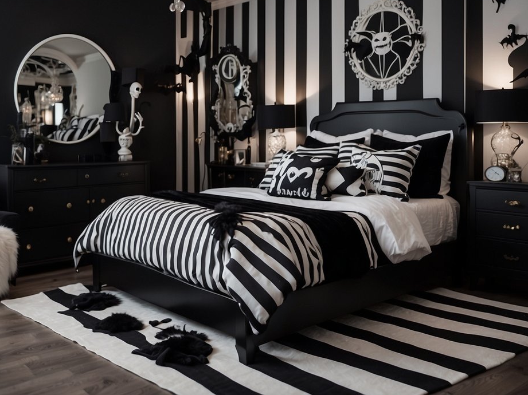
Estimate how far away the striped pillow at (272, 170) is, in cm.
455.1
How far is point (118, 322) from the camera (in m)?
3.150
